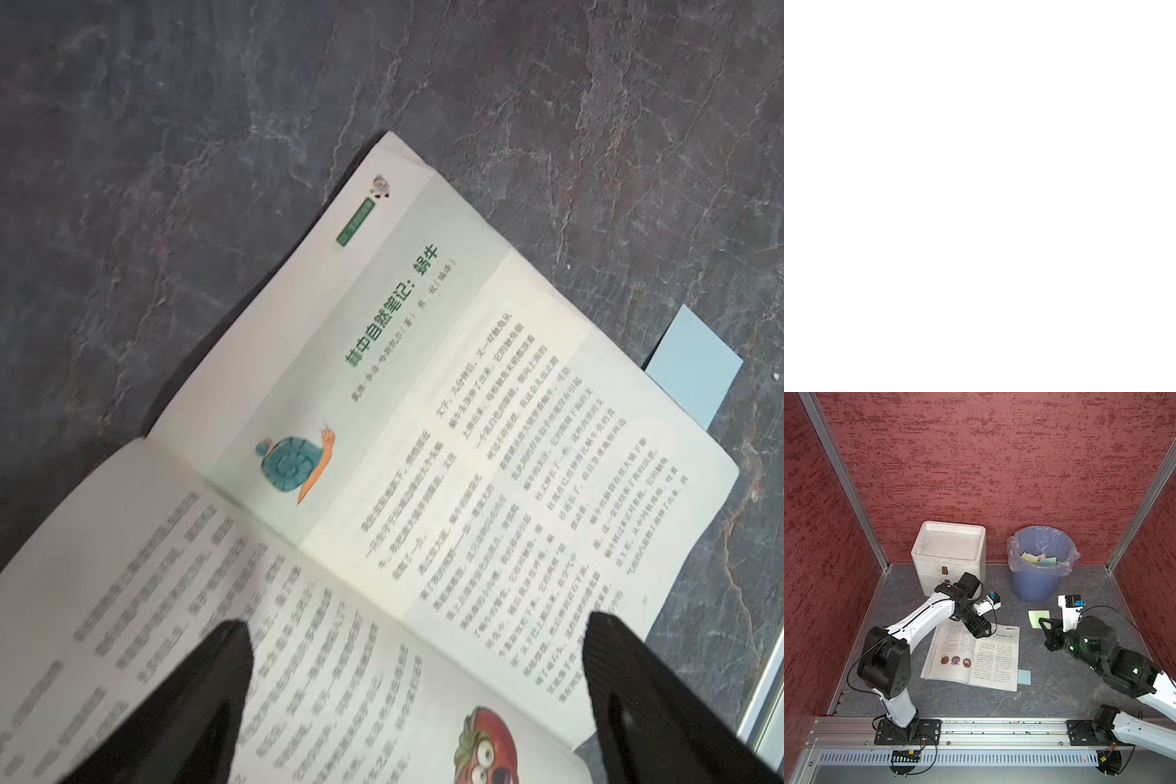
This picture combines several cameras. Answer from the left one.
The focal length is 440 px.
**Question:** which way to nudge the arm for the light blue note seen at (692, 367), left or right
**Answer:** right

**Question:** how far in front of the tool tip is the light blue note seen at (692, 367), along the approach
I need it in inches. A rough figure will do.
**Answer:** around 7 in

